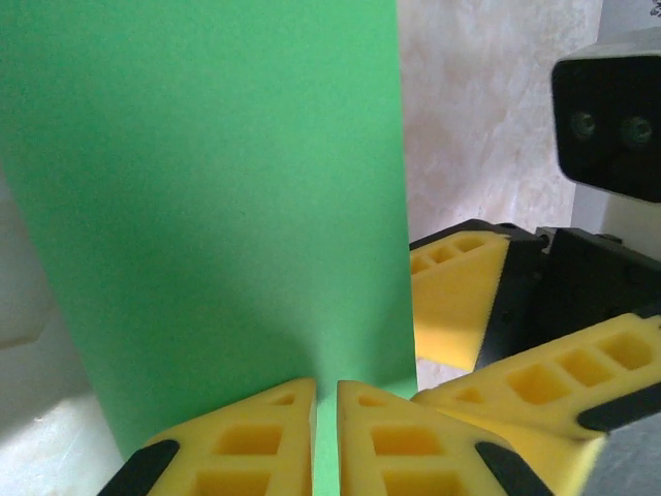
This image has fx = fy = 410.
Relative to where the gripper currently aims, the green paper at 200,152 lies 0.9 in to the left and 2.2 in up.
